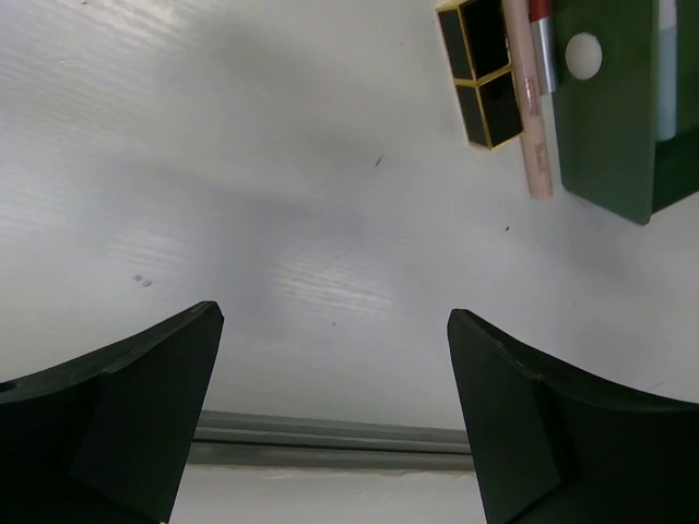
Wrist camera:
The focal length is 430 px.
1. To bring the metal rail located at column 329, row 438 horizontally closer to the pink pencil located at column 526, row 109, is moving it rightward in the image the wrong way?
no
2. Pushing the green drawer located at column 606, row 109 leftward: does that bring it nearer the image centre?
yes
3. If a grasp were aimed at the exact centre of this view, on which side of the red-and-silver stick located at column 543, row 37 would the gripper close, left or right?
left
4. If a cloth is pulled across the picture starting from the left edge, which gets covered first: the metal rail located at column 329, row 438 or the red-and-silver stick located at column 543, row 37?
the metal rail
5. If y coordinates were measured upward from the bottom edge of the photo, which of the red-and-silver stick located at column 543, row 37 or the metal rail located at column 329, row 438 would have the larger y?
the red-and-silver stick
6. Pushing a blind up over this picture from the bottom, which disappears first: the metal rail located at column 329, row 438 or the pink pencil located at column 526, row 109?
the metal rail
